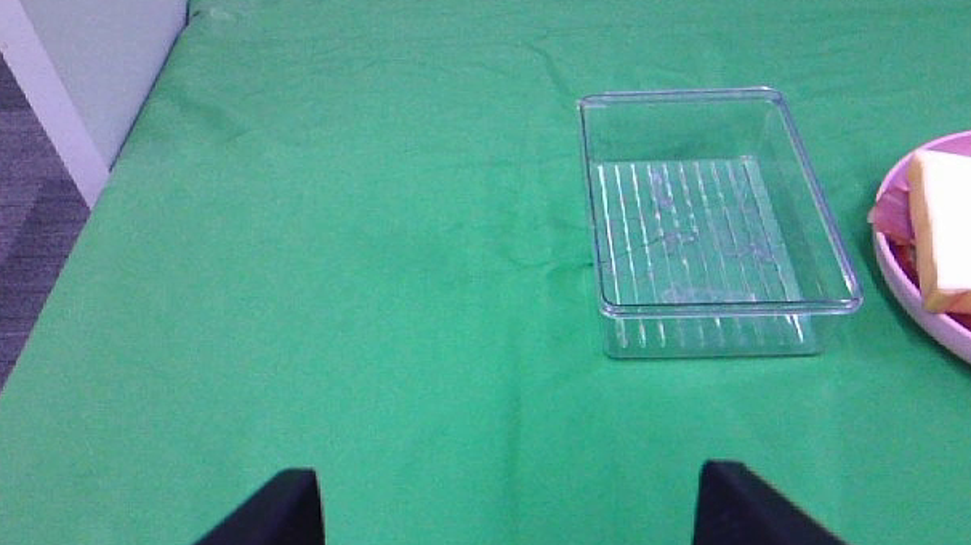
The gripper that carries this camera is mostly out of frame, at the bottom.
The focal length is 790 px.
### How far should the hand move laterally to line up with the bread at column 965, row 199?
It comes to 0.261 metres to the right.

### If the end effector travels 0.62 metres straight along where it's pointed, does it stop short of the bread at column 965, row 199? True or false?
False.

